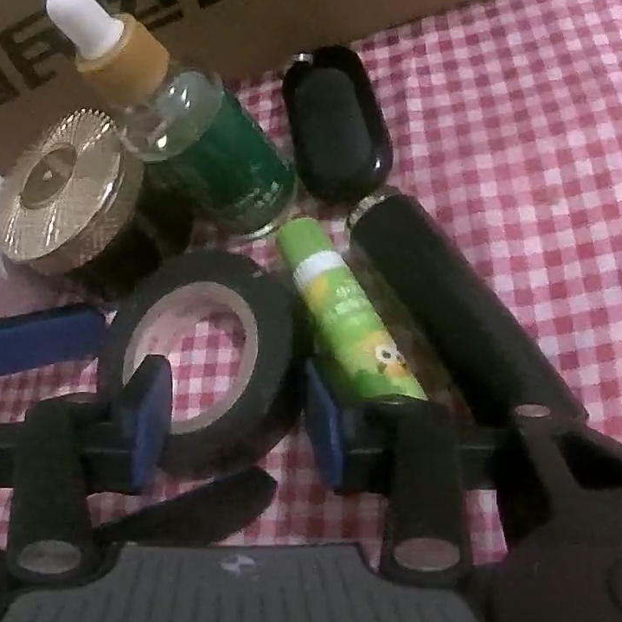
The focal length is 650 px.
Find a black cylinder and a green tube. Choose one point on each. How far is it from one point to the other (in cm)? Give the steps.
Black cylinder: pixel (452, 310), depth ~ 14.5 cm
Green tube: pixel (353, 318), depth ~ 16.0 cm
Gap across the image ~ 2.2 cm
Depth gap = 16.0 - 14.5 = 1.5 cm
Straight-line distance = sqrt(gap across the image**2 + depth gap**2) = sqrt(2.2**2 + 1.5**2) = 2.7 cm
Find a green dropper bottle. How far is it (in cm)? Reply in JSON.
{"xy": [193, 136], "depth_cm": 17.1}
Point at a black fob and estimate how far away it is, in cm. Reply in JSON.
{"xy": [336, 123], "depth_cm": 19.6}
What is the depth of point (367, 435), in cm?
9.4
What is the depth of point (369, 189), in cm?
18.7
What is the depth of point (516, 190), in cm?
16.9
